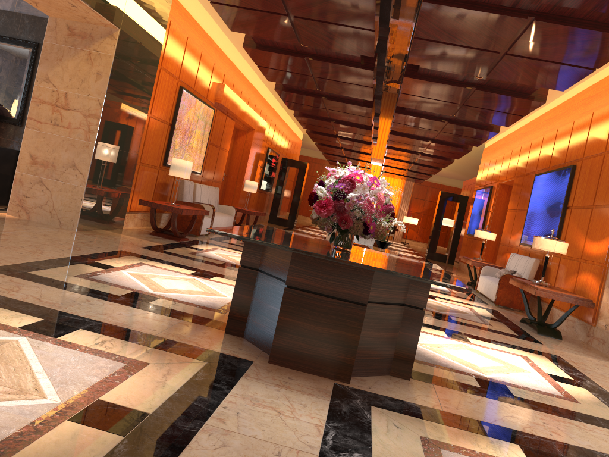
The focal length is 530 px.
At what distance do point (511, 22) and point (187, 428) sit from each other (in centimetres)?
500

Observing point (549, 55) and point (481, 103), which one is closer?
point (549, 55)

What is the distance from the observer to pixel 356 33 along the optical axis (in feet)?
22.1

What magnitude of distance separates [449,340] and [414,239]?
25601mm

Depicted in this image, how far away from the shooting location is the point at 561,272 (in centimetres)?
830

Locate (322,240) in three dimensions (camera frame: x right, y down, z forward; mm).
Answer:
(151, 277, 4395)

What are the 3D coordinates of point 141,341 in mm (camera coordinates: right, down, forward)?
(-976, 803, 3149)

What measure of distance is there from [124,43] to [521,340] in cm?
634

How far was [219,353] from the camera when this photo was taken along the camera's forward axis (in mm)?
3246

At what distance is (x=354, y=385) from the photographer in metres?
3.21

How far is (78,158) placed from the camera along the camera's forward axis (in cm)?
702

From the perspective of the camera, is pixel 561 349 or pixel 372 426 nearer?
pixel 372 426

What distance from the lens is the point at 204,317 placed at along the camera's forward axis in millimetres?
4033

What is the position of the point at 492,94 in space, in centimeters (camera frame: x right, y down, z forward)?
(291, -174, 813)

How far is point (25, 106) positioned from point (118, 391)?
23.7 feet

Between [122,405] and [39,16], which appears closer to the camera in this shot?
[122,405]

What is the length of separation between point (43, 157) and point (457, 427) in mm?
6325

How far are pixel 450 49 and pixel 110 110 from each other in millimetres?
4550

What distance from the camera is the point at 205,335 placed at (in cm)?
356

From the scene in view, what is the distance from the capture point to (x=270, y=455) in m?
2.12

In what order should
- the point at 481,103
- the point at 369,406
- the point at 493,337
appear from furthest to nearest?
the point at 481,103
the point at 493,337
the point at 369,406

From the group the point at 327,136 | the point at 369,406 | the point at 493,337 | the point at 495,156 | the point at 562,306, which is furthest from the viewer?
the point at 327,136

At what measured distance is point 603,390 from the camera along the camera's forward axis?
4515 millimetres
